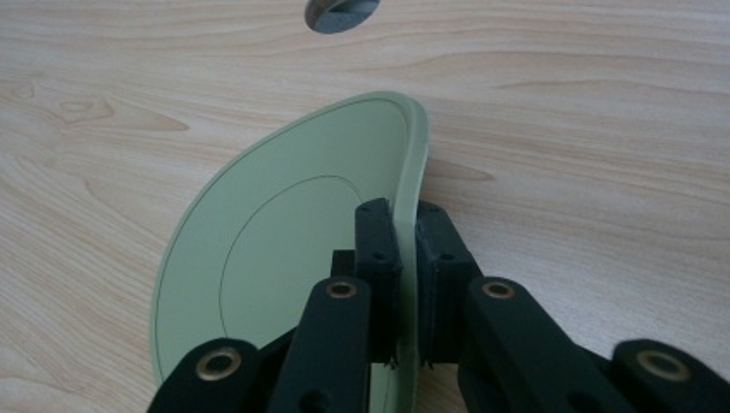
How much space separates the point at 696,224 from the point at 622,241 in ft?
0.080

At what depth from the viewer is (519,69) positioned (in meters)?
0.175

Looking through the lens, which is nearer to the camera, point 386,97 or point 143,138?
point 386,97

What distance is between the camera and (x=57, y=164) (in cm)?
24.7

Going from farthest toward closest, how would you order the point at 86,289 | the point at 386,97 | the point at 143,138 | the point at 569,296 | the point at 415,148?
the point at 143,138 > the point at 86,289 > the point at 386,97 > the point at 569,296 > the point at 415,148

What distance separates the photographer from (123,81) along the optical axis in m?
0.263

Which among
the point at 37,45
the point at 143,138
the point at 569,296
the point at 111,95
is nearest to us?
the point at 569,296

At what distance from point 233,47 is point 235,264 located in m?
0.155

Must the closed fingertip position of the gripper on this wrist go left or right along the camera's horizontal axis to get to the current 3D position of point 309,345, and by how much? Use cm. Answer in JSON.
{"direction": "left", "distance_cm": 1.7}

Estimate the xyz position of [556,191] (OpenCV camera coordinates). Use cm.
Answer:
(7.7, -0.6, 14.8)

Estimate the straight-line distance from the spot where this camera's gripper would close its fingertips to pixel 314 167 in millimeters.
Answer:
66

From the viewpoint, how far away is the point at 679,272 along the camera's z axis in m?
0.126

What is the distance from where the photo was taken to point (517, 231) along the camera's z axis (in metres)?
0.147

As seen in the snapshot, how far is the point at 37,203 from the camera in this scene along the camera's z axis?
236mm

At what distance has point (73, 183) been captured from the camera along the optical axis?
0.770 ft

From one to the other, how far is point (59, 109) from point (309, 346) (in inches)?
12.55

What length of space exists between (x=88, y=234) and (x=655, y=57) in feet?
0.978

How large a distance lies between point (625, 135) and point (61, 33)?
16.54 inches

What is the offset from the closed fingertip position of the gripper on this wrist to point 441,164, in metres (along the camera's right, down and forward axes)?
(0.026, -0.025, 0.055)

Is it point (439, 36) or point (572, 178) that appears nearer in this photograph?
point (572, 178)

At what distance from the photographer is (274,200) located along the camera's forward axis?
167 mm

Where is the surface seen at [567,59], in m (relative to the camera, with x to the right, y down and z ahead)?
(0.093, -0.067, 0.170)

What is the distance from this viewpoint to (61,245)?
21.5 cm

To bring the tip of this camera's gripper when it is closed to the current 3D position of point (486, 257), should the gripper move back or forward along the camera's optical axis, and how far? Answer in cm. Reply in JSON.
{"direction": "forward", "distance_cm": 3.4}

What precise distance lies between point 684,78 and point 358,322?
17.4 centimetres

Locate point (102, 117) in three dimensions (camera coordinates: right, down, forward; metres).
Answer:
(-0.179, -0.060, 0.253)

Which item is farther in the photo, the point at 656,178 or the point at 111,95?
the point at 111,95
